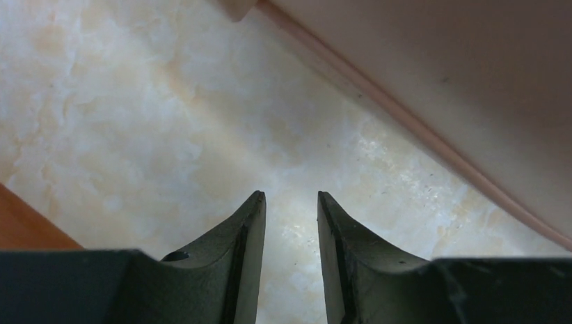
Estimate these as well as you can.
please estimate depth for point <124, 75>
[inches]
About 8.9 inches.
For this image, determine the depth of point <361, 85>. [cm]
About 20.1 centimetres.
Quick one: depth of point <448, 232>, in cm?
About 20.9 centimetres.
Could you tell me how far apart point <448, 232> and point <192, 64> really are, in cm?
About 21.7 centimetres.
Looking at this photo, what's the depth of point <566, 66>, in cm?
About 17.9 centimetres.
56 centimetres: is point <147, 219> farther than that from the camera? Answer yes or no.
No.
